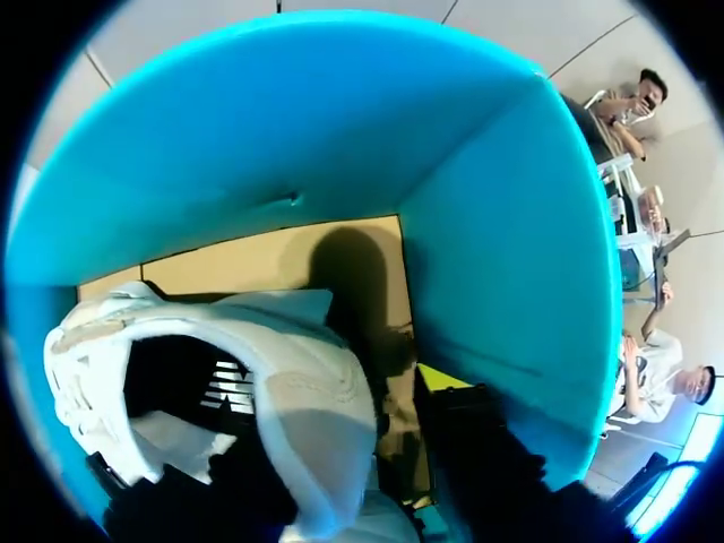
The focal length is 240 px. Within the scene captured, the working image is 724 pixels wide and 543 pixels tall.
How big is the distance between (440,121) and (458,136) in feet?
0.04

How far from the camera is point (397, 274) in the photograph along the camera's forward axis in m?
0.16

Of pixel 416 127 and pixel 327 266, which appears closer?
pixel 416 127

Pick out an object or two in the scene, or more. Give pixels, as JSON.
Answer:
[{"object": "pale shoe", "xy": [307, 385]}]

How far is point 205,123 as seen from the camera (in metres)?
0.04

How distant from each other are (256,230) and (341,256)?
2.30 inches

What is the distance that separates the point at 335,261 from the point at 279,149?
9.6 cm

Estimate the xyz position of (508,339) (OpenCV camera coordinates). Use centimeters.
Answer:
(4.6, 2.1, 7.2)

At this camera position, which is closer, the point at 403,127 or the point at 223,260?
the point at 403,127

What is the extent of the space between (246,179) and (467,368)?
125 mm

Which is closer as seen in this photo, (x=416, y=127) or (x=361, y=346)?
(x=416, y=127)

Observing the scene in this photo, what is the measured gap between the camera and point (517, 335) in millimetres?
68

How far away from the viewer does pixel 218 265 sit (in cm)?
13.7

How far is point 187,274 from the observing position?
0.428 ft

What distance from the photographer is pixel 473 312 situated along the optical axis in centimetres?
9.3

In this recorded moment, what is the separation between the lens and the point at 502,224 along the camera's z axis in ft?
0.22

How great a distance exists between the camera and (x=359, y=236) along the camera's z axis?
158 mm

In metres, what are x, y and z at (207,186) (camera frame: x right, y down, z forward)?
(-0.065, -0.035, 0.069)
